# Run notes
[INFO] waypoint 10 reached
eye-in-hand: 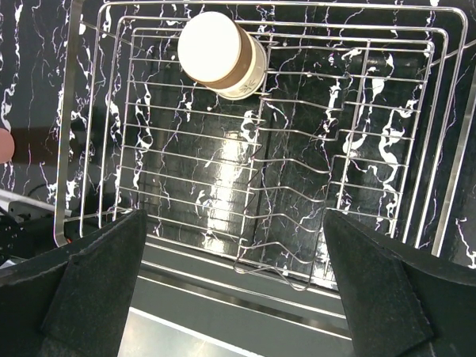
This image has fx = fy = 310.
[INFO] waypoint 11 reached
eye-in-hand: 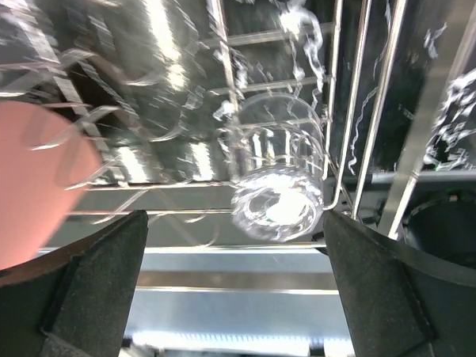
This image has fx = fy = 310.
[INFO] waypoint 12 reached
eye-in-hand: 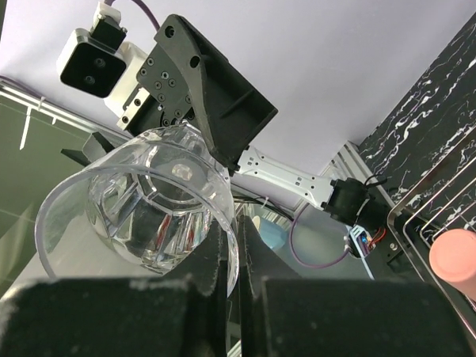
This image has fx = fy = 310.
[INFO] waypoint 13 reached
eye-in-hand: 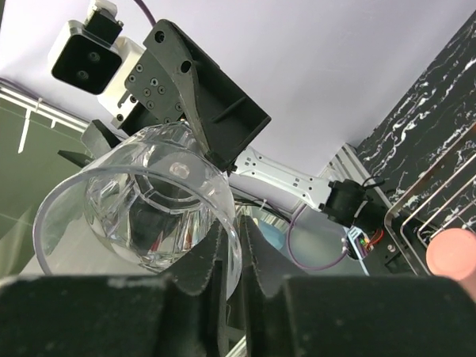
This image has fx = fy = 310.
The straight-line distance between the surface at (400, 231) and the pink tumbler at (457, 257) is 28.1 centimeters.
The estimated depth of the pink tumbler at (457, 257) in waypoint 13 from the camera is 32.4 centimeters.
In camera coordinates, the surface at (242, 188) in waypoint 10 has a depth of 41.5 centimeters.
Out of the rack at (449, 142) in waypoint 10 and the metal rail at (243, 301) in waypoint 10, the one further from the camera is the metal rail.
